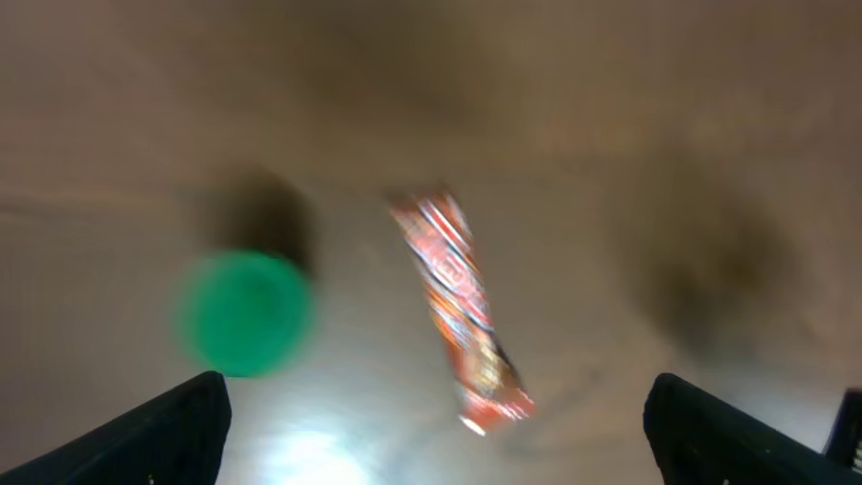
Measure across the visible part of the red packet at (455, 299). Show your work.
Actual size ~ 18.7 cm
Edge pixels: (417, 195), (501, 422)
Size in pixels = sqrt((501 - 417)**2 + (422 - 195)**2) = 242 px
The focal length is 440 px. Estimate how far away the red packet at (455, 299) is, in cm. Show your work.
Depth = focal length * actual size / size in pixels = 440 * 18.7 / 242 = 34.0 cm
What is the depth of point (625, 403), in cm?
36.6
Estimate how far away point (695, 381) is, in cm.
38.3
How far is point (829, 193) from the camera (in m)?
0.420
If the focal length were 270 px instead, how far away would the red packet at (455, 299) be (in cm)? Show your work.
Depth = focal length * actual size / size in pixels = 270 * 18.7 / 242 = 20.9 cm
